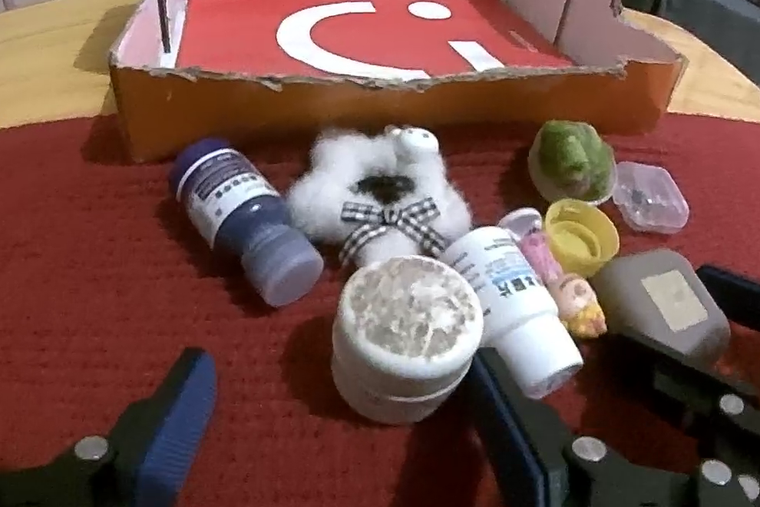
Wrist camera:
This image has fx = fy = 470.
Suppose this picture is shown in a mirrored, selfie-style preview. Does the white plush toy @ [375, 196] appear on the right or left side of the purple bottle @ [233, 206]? left
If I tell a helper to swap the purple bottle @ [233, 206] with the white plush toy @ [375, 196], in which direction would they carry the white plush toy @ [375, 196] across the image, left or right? left
